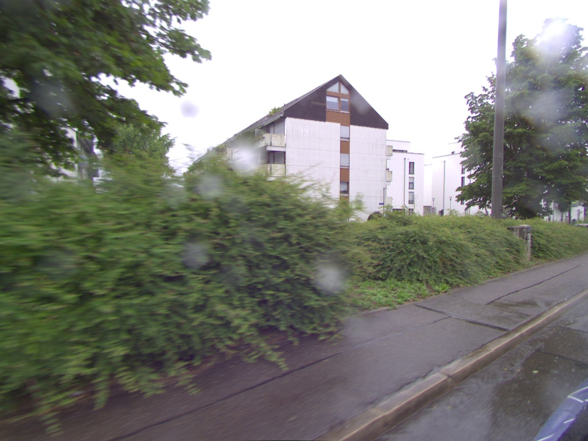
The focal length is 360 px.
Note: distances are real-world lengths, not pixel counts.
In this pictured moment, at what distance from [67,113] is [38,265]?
3.95m

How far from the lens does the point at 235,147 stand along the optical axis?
4284 centimetres

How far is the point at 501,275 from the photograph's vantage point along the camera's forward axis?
843 centimetres

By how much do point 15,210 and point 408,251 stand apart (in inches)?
252

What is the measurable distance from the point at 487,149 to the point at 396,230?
19634 mm

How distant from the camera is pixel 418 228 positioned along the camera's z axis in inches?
295

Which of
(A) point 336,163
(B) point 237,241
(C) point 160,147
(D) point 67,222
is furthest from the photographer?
(C) point 160,147

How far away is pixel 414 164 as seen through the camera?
2931 inches

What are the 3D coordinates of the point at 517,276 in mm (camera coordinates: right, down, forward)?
(5205, 1249, 8620)

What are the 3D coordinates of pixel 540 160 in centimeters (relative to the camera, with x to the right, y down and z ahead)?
(1537, -362, 2305)

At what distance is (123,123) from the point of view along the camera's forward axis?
20.6ft

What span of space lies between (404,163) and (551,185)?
52.0 meters

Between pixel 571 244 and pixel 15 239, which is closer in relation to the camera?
pixel 15 239

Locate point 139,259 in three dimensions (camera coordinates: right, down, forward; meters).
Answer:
(-1.24, 0.30, 2.89)

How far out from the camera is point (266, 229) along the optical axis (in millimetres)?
3847

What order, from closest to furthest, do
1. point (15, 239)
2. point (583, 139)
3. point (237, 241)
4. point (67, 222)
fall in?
point (15, 239), point (67, 222), point (237, 241), point (583, 139)

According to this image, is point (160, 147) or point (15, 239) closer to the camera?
point (15, 239)

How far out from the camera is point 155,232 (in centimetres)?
321

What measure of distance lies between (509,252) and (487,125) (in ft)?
53.6

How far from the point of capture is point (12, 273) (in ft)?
8.40

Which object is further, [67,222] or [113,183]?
[113,183]

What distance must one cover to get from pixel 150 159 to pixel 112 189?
50.7 m

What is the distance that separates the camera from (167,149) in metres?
58.1
